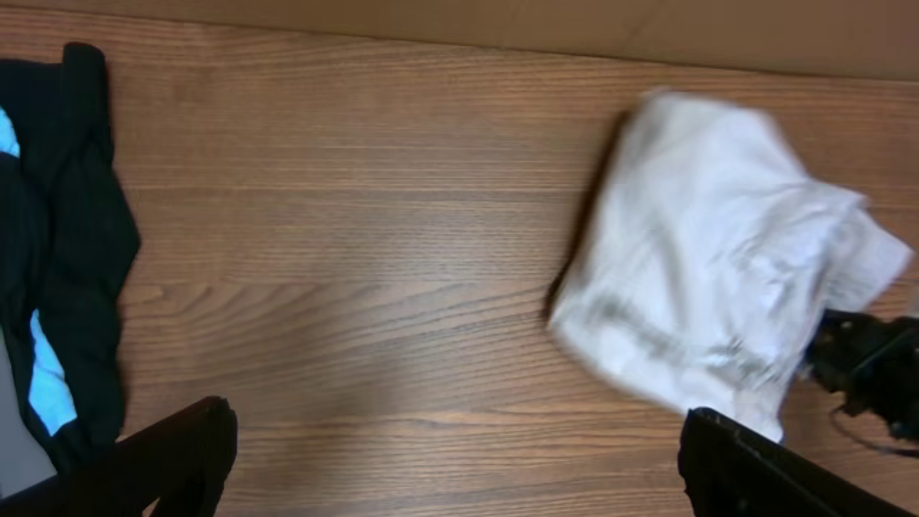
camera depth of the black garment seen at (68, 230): 37.4 centimetres
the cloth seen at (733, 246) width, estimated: 24.6 centimetres
